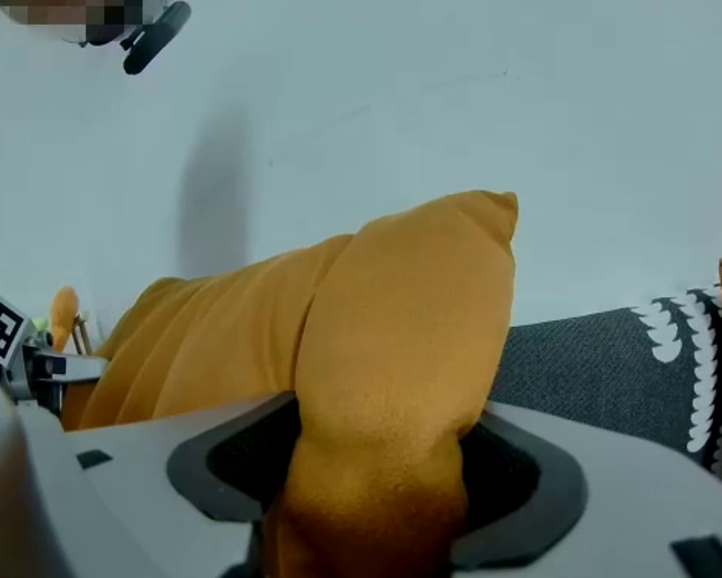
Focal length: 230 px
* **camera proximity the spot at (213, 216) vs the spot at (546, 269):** the spot at (546, 269)
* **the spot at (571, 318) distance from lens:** 19.6 centimetres
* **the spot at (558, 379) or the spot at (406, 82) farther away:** the spot at (406, 82)
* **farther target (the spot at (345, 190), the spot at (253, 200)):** the spot at (253, 200)
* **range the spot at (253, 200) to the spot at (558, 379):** 44.8 centimetres
